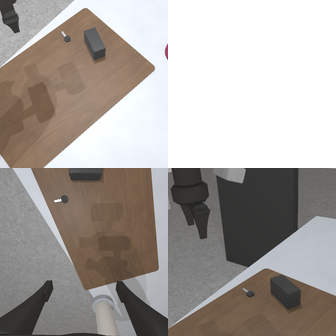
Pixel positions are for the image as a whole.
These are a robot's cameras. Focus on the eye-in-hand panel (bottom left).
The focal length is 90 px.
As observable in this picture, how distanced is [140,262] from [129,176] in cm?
25.7

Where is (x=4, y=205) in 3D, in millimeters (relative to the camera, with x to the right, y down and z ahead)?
(-770, -450, 879)

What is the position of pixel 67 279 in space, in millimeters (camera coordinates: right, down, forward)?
(-208, 364, 1175)

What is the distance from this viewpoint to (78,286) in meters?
1.212

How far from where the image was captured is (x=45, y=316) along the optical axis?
141.2cm

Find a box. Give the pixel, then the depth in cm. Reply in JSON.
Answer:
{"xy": [85, 174], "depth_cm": 20.0}

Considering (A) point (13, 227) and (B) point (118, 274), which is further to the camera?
(A) point (13, 227)

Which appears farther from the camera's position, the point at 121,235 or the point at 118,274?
the point at 118,274

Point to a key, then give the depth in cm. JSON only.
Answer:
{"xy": [62, 199], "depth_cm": 24.7}

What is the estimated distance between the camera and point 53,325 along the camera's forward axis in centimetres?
148.2

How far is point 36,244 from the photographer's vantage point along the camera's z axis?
1.012 meters

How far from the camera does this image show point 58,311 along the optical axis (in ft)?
4.516

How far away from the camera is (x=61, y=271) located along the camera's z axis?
1.129 m

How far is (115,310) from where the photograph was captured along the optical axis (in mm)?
397

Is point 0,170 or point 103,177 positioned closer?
point 103,177

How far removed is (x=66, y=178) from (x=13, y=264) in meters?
1.240

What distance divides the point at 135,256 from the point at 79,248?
0.633 ft

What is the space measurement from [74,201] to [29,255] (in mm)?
1029

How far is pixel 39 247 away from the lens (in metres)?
1.023
